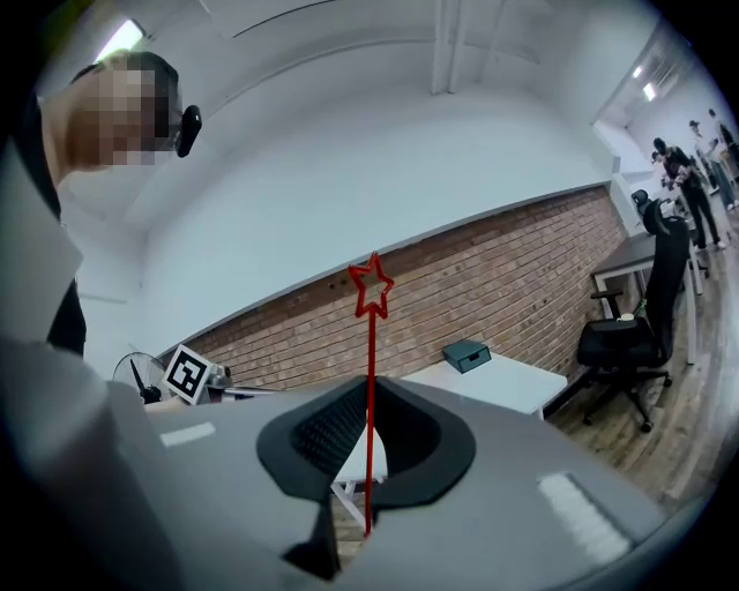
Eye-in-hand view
Pixel column 234, row 349 lies at roughly one thousand fifty millimetres from the camera.
From where the picture was taken, pixel column 427, row 306 is about nine hundred forty-four millimetres away.
The depth of pixel column 278, row 180 is one thousand twenty-four millimetres.
